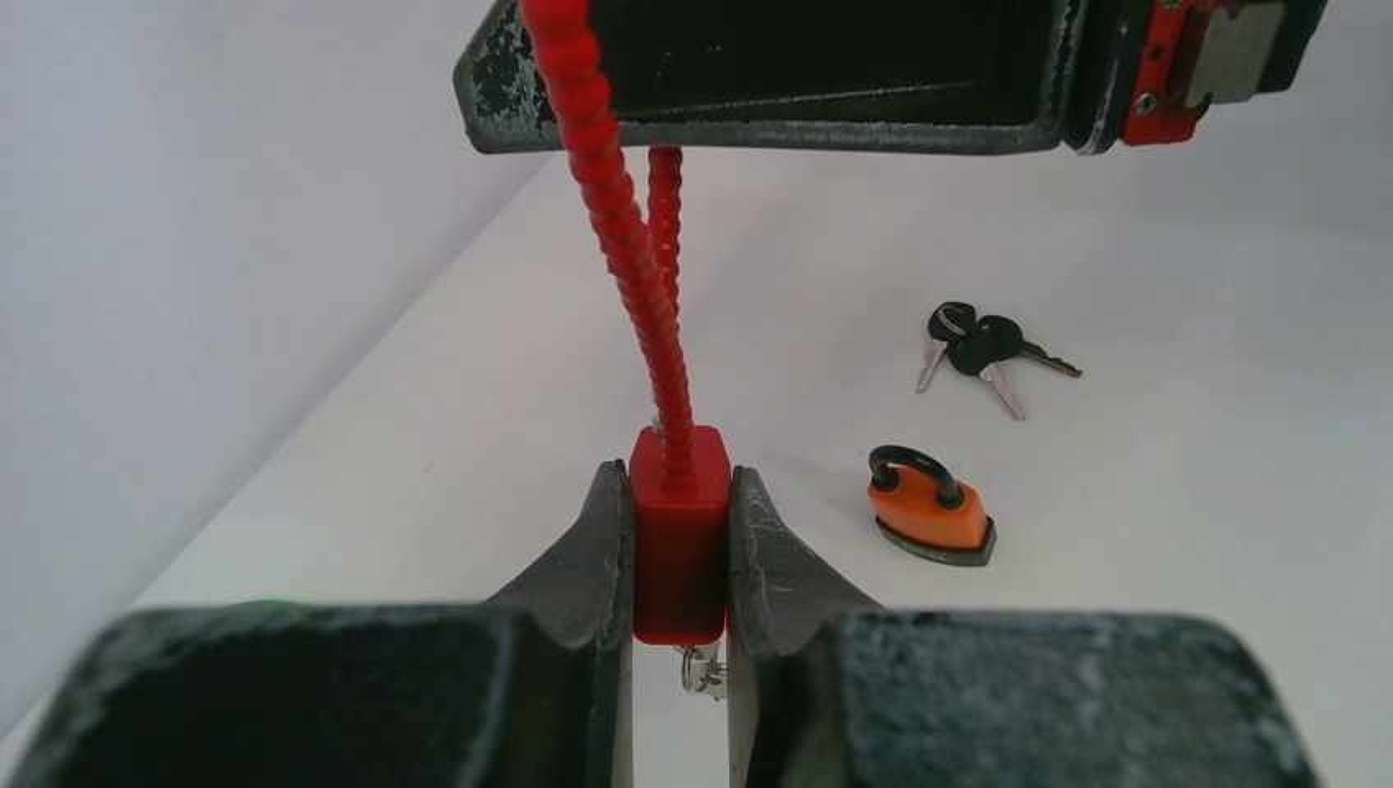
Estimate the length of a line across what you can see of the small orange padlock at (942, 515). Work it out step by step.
True span ~ 5.5 cm
Opposite edges: (873, 481), (995, 542)
Apparent span = sqrt((995 - 873)**2 + (542 - 481)**2) = 136 px
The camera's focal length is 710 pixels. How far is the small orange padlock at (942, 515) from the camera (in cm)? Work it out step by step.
Depth = focal length * true span / apparent span = 710 * 5.5 / 136 = 28.7 cm
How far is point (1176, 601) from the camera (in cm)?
25.1
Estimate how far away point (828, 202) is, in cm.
45.8
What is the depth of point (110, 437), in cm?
49.6
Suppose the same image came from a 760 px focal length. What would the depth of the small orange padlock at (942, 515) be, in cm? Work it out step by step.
Depth = focal length * true span / apparent span = 760 * 5.5 / 136 = 30.7 cm
